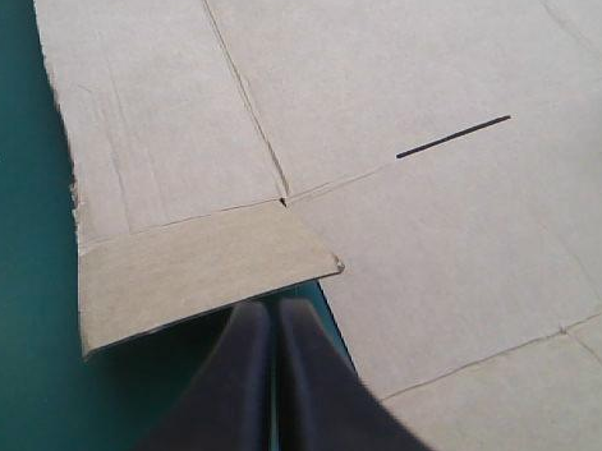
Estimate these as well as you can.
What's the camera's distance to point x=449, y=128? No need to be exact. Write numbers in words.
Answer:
Three hundred fifteen millimetres
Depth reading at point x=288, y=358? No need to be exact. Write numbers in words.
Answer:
Ninety-six millimetres
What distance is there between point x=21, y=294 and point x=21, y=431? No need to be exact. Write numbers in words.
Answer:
Sixty millimetres
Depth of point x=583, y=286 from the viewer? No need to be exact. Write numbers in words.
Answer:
Two hundred seventy-three millimetres
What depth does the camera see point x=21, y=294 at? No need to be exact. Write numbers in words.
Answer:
Two hundred eighty-one millimetres
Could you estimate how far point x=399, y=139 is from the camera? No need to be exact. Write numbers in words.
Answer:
Three hundred thirteen millimetres
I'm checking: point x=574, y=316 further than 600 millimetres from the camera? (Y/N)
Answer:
N
